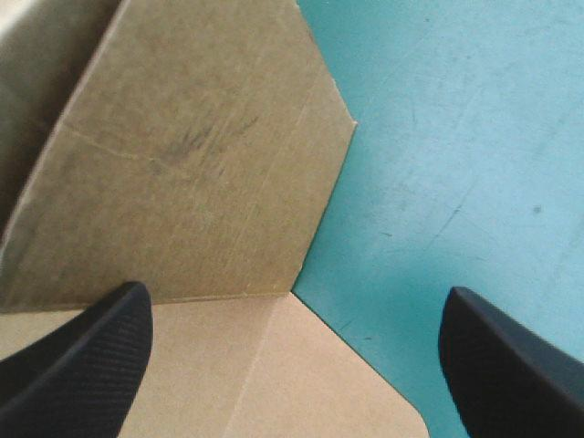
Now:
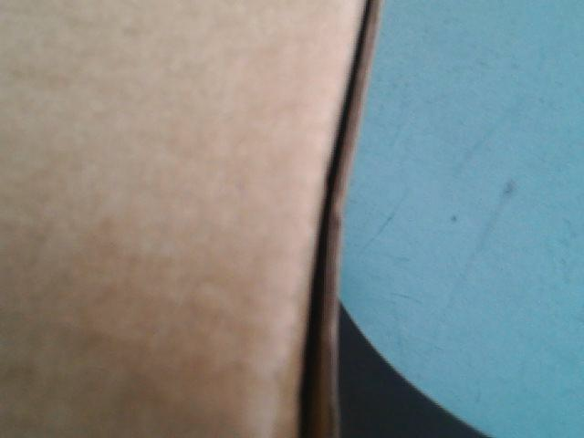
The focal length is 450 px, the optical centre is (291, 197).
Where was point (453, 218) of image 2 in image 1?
[536, 209]
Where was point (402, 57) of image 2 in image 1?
[462, 27]
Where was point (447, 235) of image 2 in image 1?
[529, 228]
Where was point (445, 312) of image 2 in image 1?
[532, 320]
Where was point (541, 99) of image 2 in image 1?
out of view
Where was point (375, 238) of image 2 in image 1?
[439, 235]
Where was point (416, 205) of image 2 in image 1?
[488, 195]
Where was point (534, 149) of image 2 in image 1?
out of view
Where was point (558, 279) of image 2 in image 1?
out of view
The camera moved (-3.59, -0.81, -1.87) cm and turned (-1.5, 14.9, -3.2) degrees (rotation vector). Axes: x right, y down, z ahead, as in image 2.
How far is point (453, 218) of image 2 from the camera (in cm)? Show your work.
Same point in image 1: (536, 209)
Lens distortion: small
Corrected for the turn = (536, 209) rotated by (1.5, -14.9, 3.2) degrees = (400, 206)
Disparity in x = 400 − 453 = -53 px
Pixels from centre = 400 − 291 = 109 px
Depth = (focal length × move right − pixels from centre × move ahead) ÷ disparity = (450 × (-3.59) − 109 × (-1.87)) ÷ (-53) = (-1615.5 − (-203.83)) ÷ (-53) = -1411.67 ÷ (-53) = 26.6 cm
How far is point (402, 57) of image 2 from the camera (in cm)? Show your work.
Same point in image 1: (462, 27)
Lens distortion: small
Corrected for the turn = (462, 27) rotated by (1.5, -14.9, 3.2) degrees = (347, 31)
Disparity in x = 347 − 402 = -55 px
Pixels from centre = 347 − 291 = 56 px
Depth = (focal length × move right − pixels from centre × move ahead) ÷ disparity = (450 × (-3.59) − 56 × (-1.87)) ÷ (-55) = (-1615.5 − (-104.72)) ÷ (-55) = -1510.78 ÷ (-55) = 27.5 cm
